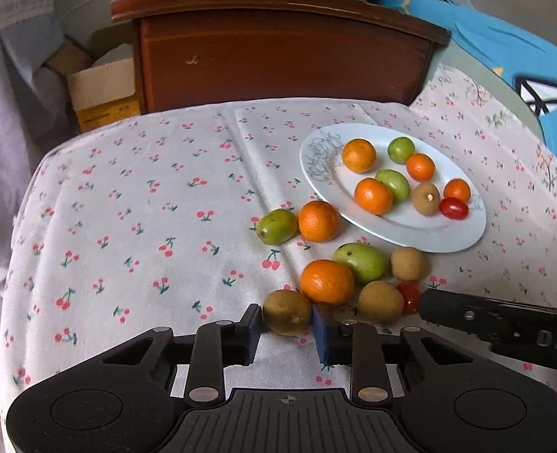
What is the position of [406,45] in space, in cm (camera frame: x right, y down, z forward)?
(19.9, -29.1, 35.9)

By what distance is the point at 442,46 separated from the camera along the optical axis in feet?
1.209

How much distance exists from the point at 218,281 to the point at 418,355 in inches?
5.53

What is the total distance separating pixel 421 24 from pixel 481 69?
113 millimetres

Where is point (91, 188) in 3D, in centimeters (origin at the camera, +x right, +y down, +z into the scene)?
(-18.2, -3.9, 23.7)

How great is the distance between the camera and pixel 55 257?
0.179m

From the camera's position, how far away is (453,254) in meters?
0.218

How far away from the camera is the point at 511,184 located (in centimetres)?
30.4

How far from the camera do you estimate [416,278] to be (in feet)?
0.617

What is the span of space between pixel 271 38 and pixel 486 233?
34.3cm

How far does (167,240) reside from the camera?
206 mm

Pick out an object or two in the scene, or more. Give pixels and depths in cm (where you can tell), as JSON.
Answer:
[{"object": "white oval plate", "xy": [405, 229], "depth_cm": 22.2}, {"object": "red tomato", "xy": [409, 294], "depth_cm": 17.1}, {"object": "brown kiwi-like fruit", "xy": [287, 312], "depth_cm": 14.9}, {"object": "dark wooden cabinet", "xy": [281, 58], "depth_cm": 34.1}, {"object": "blue cushion", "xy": [521, 58]}]

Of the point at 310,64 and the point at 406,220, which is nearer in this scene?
the point at 406,220

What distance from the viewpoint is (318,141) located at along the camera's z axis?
0.972ft

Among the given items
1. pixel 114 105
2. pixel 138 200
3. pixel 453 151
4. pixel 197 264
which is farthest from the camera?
pixel 114 105

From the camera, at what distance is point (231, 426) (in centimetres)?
4.9

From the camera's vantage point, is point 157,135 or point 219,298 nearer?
point 219,298

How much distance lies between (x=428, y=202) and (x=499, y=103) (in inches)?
9.79
